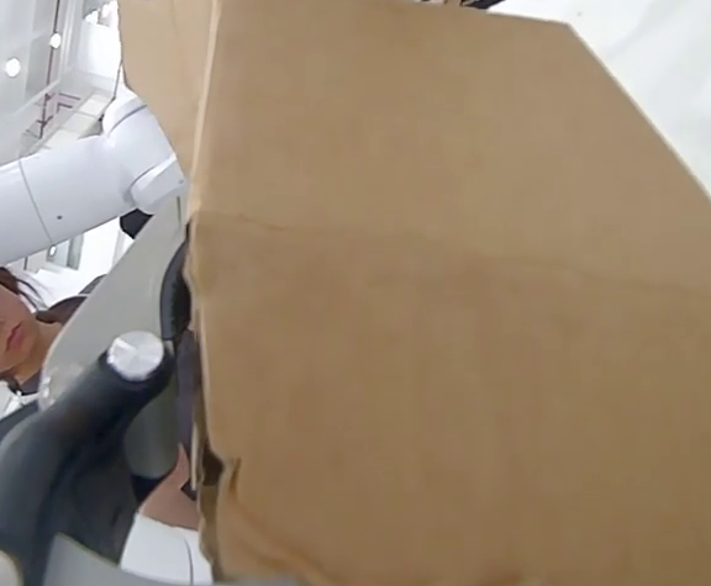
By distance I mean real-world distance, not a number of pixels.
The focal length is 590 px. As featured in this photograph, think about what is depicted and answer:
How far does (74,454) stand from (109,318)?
0.03 meters

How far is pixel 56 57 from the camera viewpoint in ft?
20.31

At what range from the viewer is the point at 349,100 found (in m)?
0.09

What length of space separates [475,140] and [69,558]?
7.6 centimetres

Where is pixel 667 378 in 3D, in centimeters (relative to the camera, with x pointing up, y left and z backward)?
(-1.0, -3.6, -7.8)

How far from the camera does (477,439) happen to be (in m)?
0.07

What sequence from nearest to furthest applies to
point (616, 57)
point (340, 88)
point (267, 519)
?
point (267, 519)
point (340, 88)
point (616, 57)

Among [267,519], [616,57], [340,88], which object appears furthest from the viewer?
[616,57]

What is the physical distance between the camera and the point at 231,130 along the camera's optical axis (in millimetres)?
81

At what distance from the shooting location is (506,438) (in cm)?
6.9

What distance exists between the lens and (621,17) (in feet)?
1.32

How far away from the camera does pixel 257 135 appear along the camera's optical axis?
8.1 cm

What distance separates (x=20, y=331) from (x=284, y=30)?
3.075ft

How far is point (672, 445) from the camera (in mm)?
74

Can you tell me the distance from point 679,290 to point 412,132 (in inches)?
1.59

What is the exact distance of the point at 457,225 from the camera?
79mm

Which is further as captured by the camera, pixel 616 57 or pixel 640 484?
pixel 616 57

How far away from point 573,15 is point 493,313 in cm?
46.3

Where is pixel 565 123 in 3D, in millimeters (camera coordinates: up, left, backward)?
(26, -33, -96)

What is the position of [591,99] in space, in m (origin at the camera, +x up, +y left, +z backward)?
(0.032, -0.039, -0.103)

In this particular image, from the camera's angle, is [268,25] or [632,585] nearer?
[632,585]

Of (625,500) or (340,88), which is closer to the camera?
(625,500)

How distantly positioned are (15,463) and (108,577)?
0.02 m
